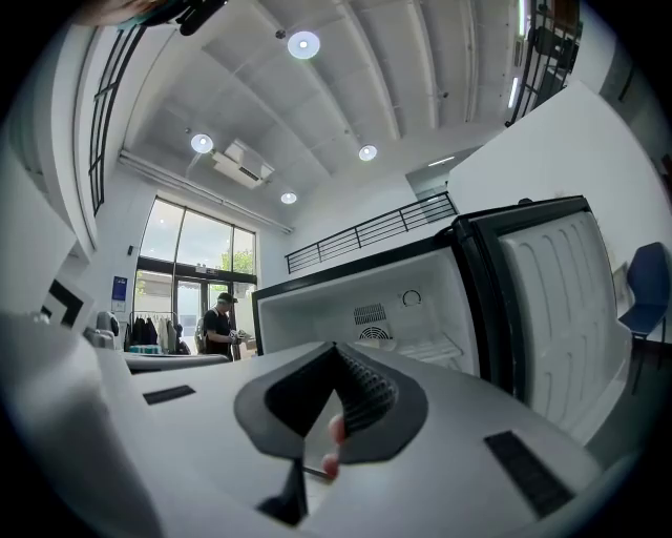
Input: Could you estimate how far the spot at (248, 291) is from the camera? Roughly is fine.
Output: 424 centimeters.
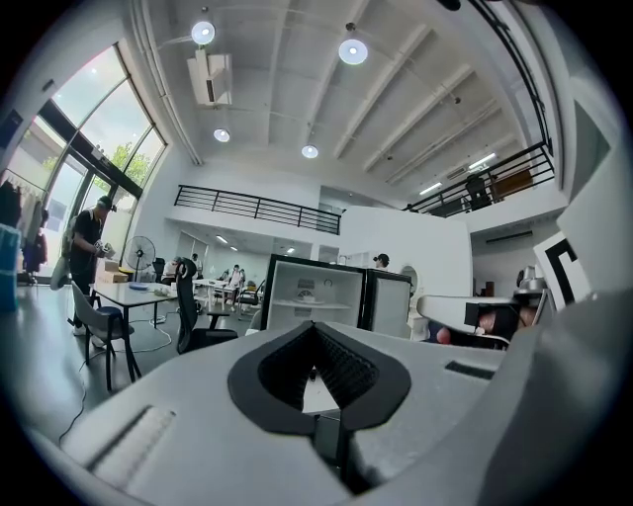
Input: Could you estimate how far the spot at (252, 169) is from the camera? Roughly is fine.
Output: 454 centimeters.
